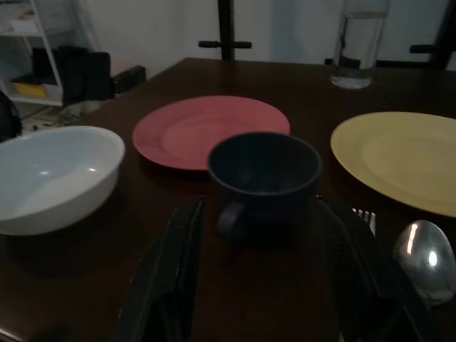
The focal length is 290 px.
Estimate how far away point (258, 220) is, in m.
0.228
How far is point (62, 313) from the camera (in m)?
0.215
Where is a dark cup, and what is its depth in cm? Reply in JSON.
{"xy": [263, 172], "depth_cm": 28.1}
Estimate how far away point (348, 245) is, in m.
0.078
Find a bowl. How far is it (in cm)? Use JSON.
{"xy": [59, 172], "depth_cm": 33.6}
